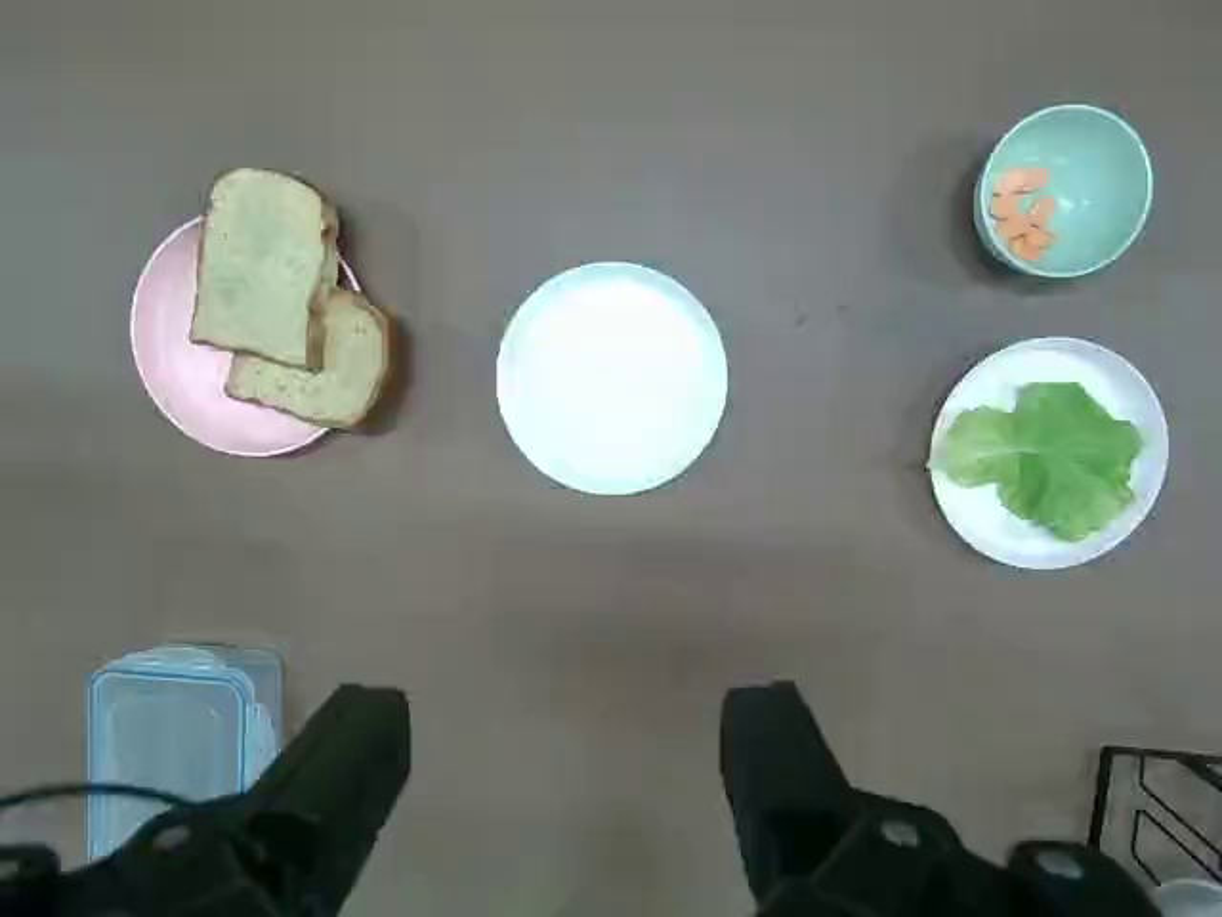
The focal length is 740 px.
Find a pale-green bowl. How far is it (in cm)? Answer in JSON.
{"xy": [1117, 153], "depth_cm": 54.1}
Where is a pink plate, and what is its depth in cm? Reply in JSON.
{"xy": [172, 383], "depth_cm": 61.5}
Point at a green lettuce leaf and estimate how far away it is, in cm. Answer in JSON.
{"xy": [1053, 447], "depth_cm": 58.2}
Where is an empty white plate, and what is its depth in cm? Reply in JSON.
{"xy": [611, 379], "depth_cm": 59.8}
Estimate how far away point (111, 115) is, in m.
0.609
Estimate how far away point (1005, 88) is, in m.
0.570
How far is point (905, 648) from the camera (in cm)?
62.3
